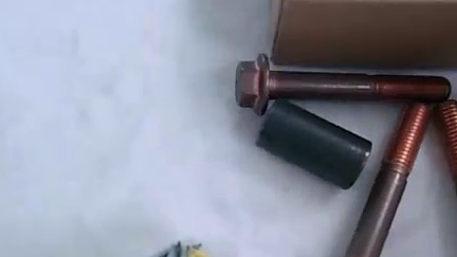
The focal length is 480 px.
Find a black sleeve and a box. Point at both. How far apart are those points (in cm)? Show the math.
Black sleeve: at (313, 144), depth: about 15.3 cm
Box: at (401, 16), depth: about 14.8 cm
Offset across the image: about 4.7 cm
Depth offset = 15.3 - 14.8 = 0.5 cm
Distance = sqrt(offset across the image^2 + depth offset^2) = sqrt(4.7^2 + 0.5^2) = 4.7 cm
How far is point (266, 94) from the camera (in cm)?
15.9
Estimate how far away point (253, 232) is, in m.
0.160
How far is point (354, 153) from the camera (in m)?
0.151
